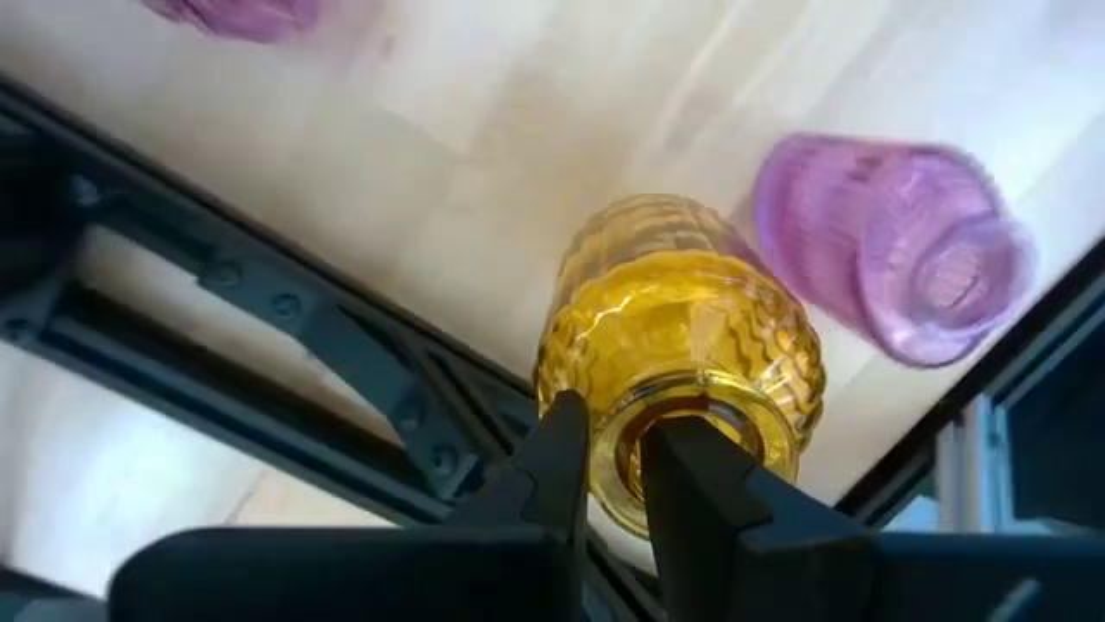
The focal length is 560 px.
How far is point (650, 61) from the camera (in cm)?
19.3
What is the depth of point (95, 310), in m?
0.205
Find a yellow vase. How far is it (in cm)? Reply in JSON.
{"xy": [681, 337], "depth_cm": 10.1}
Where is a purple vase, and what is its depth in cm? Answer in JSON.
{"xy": [891, 241], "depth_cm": 14.7}
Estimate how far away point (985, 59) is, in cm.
20.2
